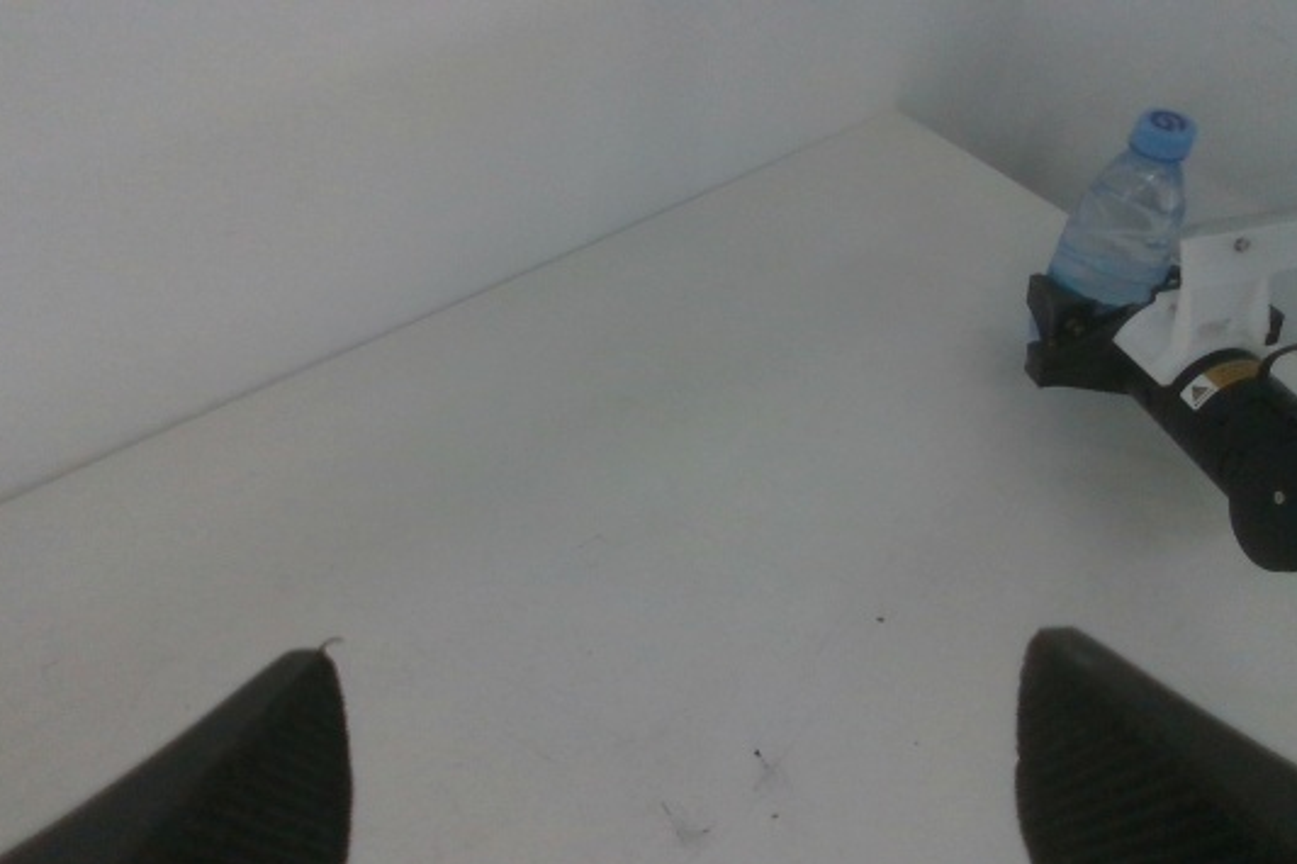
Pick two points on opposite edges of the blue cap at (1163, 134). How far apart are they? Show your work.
True span ≈ 3.2 cm
Endpoints: (1134, 125), (1192, 144)
Span in the image = √((1192 - 1134)² + (144 - 125)²) = 61 px
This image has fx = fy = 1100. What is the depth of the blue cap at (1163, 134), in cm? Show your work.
Distance from the camera = focal length · true span / span in the image = 1100 · 3.2 / 61 = 57.7 cm
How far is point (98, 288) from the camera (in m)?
0.577
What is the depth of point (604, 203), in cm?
78.1
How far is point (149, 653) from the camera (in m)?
0.559
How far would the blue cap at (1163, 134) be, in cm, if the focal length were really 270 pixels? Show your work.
Distance from the camera = focal length · true span / span in the image = 270 · 3.2 / 61 = 14.2 cm
